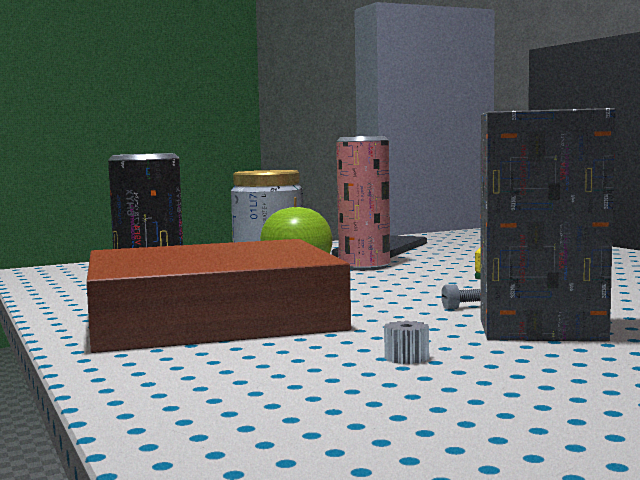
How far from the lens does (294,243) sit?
0.656 metres

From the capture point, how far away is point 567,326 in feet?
1.670

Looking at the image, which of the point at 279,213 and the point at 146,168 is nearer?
the point at 146,168

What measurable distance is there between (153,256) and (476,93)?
1.748m

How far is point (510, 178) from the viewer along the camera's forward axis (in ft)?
1.646

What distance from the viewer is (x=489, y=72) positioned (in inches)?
87.18

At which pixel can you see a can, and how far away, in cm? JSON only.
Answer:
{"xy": [363, 202], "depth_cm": 78.7}

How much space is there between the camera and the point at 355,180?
786mm

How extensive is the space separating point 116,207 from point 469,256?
0.384 meters

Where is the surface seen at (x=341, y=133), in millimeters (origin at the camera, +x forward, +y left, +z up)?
(4087, -111, 548)

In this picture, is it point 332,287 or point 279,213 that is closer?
point 332,287

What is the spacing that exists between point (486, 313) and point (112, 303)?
241mm

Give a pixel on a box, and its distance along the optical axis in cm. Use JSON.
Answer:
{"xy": [547, 224], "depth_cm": 50.2}

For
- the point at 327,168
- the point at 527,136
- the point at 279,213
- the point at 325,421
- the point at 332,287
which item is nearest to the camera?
the point at 325,421

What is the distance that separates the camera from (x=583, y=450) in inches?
13.17

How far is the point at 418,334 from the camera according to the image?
466mm

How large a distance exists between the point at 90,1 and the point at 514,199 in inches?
143.11

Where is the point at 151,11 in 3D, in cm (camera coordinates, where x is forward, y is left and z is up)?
(398.5, 84.5, 114.6)

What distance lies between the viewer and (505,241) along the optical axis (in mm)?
507
